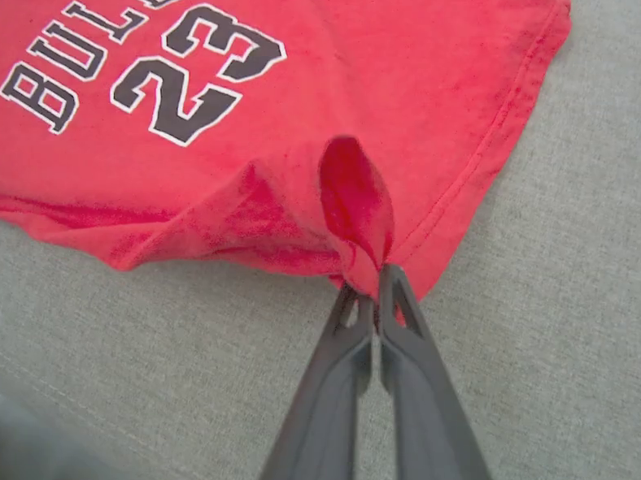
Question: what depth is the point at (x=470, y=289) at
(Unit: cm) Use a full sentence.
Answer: Looking through the camera, the point at (x=470, y=289) is about 18.4 cm away.

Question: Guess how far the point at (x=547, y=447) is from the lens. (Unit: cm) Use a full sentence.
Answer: Measured from the camera, the point at (x=547, y=447) is 16.0 cm away.

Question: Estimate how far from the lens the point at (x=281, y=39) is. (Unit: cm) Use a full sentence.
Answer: Along the camera's viewing axis, the point at (x=281, y=39) is 24.4 cm out.

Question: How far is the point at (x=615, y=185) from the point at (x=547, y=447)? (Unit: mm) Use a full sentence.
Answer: The estimated distance from the point at (x=547, y=447) to the point at (x=615, y=185) is 136 mm.

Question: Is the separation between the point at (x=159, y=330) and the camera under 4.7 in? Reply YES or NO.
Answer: NO

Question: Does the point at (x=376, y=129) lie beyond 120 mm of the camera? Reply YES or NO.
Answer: YES

